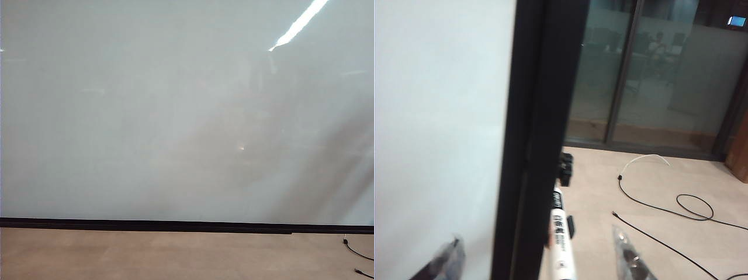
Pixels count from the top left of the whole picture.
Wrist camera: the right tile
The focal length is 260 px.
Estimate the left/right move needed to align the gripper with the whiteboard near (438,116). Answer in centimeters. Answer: It comes to 6.9 cm left.
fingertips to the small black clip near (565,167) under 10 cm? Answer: Yes
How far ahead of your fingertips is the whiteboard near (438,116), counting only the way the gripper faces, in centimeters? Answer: 8.1 cm or so.
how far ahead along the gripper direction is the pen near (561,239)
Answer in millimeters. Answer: Estimated 59 mm.
